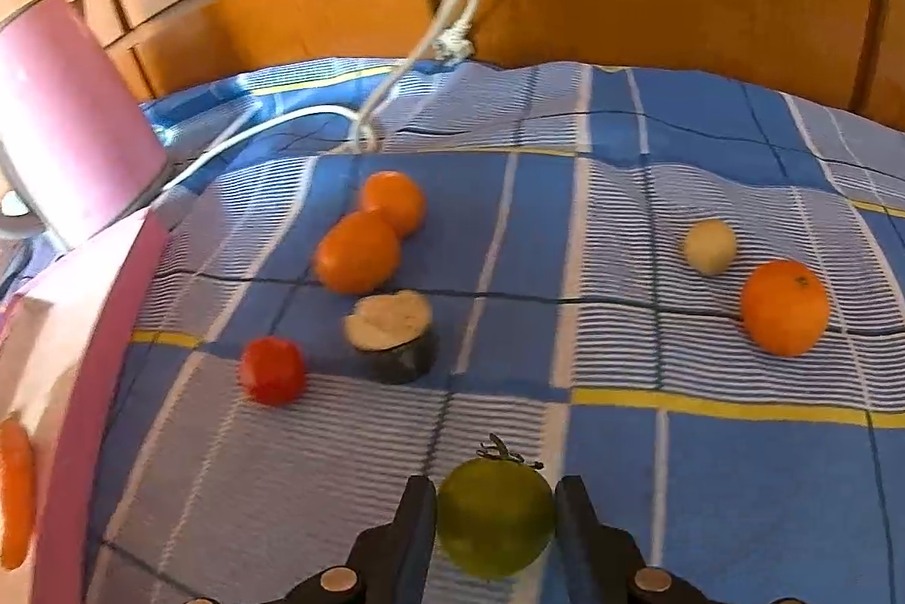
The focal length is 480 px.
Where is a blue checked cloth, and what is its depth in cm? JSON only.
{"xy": [774, 503], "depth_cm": 13.8}
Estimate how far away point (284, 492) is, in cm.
15.9
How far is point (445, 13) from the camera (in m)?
0.188
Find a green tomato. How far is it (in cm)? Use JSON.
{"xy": [495, 516], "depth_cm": 11.5}
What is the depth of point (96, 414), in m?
0.174
